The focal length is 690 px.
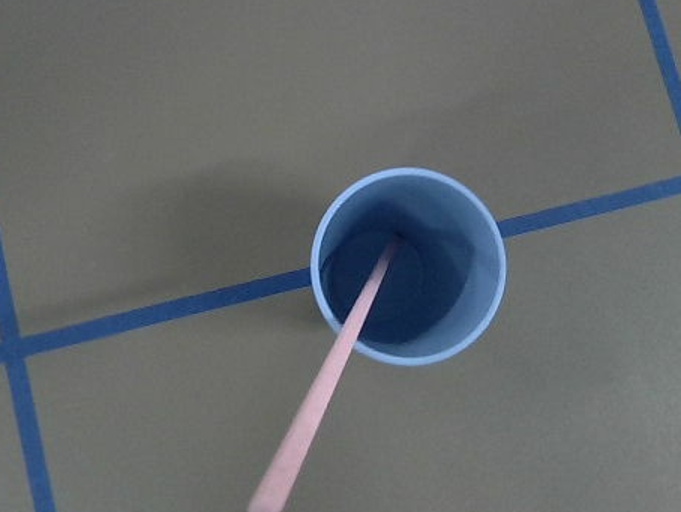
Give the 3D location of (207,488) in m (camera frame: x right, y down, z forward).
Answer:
(-0.069, 0.120, 0.366)

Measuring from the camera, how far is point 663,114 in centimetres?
39.7

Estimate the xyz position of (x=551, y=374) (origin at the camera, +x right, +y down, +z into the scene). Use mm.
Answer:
(115, 65, 382)

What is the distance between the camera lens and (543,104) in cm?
39.3

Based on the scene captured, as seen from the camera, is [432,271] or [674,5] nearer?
[432,271]

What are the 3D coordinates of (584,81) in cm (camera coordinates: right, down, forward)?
(14.1, -10.1, 39.5)

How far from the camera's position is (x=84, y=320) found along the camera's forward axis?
14.49 inches

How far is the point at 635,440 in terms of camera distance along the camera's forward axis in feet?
1.253

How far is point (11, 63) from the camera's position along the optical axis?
1.230 ft

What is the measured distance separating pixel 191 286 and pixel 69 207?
77mm

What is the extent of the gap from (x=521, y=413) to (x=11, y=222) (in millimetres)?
291

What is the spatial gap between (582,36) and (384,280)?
0.184 meters

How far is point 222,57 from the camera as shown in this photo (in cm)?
38.3

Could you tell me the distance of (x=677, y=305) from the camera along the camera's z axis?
0.389 metres

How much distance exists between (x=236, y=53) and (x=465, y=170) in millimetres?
144

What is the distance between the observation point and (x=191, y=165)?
0.377 meters

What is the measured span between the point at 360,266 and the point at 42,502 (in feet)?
0.663

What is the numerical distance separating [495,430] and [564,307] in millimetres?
77

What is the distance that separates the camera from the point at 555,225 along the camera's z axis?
0.388 metres

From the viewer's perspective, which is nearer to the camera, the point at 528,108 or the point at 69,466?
the point at 69,466

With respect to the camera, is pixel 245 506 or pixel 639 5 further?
pixel 639 5
